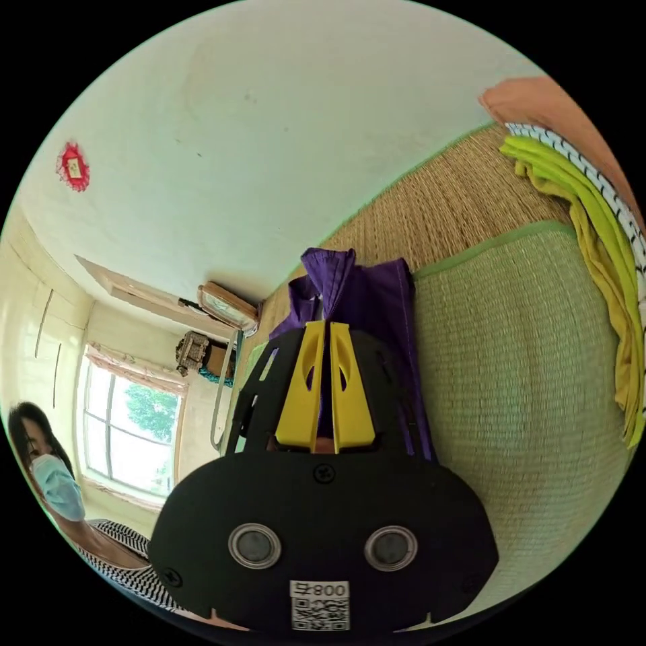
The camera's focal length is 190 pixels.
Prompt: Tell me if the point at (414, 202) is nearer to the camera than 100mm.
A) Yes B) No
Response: B) No

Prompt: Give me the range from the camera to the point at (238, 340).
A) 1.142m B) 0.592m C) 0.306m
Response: A) 1.142m

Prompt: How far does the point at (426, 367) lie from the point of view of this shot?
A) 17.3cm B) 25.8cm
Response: A) 17.3cm

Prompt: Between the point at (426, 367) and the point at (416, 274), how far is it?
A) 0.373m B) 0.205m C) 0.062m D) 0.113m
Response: D) 0.113m

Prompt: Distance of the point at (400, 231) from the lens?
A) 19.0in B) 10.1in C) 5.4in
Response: B) 10.1in

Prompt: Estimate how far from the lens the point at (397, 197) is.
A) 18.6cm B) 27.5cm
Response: B) 27.5cm

